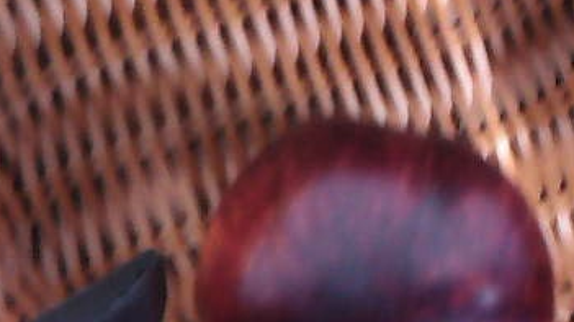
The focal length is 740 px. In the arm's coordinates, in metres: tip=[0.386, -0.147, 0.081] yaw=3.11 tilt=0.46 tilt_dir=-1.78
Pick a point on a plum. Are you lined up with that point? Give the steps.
Plum: at (378, 298)
Going straight down, the gripper lands at: (399, 267)
Offset right in the image ≈ -0.005 m
Offset up in the image ≈ -0.001 m
Image right, in the arm's axes = (cos(yaw), sin(yaw)) = (cos(3.11), sin(3.11)) = (-1.000, 0.032)
Image up, in the arm's axes = (-sin(yaw), cos(yaw)) = (-0.032, -1.000)
Move = offset right × image right + offset up × image up = -0.005 × (-1.000, 0.032) + (-0.001) × (-0.032, -1.000) = (0.005, 0.001) m
Target = tip + move = (0.386, -0.147) + (0.005, 0.001) = (0.391, -0.146) m
Distance to move = √(0.005² + 0.001²) = 0.005 m
Lined up (within 0.02 m)? 0.005 < 0.02, so yes
